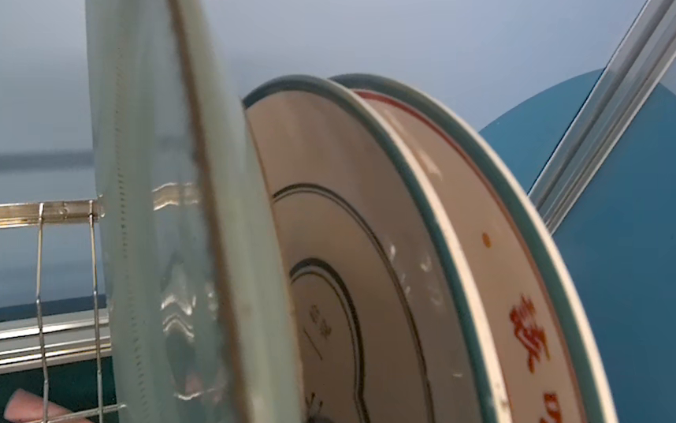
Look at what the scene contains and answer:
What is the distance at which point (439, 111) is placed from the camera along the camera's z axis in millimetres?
139

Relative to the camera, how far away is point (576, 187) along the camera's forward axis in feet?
2.177

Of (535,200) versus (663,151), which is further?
(535,200)

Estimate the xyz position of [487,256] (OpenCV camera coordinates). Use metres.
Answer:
(0.032, 0.009, 0.128)

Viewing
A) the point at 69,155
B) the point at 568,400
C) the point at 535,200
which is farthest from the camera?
the point at 535,200

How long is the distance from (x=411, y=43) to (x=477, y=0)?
6.4 cm

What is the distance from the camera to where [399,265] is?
5.24 inches

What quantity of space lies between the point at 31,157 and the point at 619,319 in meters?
0.624

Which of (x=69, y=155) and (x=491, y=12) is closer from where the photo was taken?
(x=69, y=155)

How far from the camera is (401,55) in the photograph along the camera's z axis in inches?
18.47

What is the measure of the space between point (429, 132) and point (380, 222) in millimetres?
25

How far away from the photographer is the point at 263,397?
7.6 centimetres

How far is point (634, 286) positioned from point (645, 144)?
14.3cm

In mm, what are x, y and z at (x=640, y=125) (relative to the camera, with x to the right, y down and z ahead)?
(308, -88, 604)

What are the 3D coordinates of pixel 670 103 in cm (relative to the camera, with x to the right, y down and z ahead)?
(32.2, -10.4, 57.4)

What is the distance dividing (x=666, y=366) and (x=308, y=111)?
1.969 feet

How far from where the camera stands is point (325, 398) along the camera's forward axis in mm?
177

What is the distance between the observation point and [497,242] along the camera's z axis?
0.126m

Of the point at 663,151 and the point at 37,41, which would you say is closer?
the point at 37,41

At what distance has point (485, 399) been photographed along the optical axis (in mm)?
103

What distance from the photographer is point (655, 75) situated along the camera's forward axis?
578mm

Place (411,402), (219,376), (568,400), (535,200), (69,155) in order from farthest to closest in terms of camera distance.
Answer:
(535,200) > (69,155) > (411,402) > (568,400) > (219,376)
